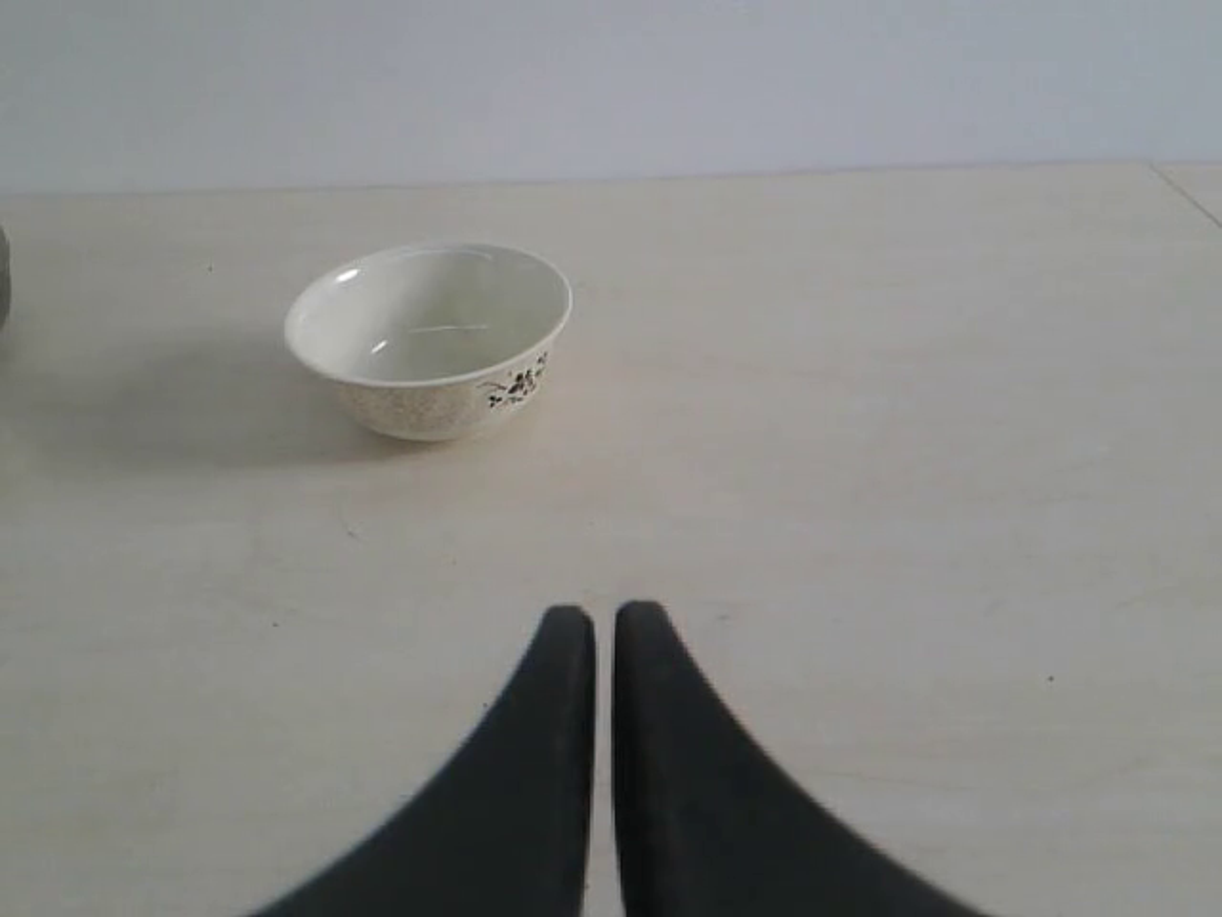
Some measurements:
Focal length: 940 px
Determine the physical width of the white bowl near 430,333.
(A) 6.8 centimetres
(B) 11.1 centimetres
(C) 4.1 centimetres
(D) 18.2 centimetres
B
Distance from camera: which is greater, the table near 915,478 or the white bowl near 430,333?
(A) the table
(B) the white bowl
B
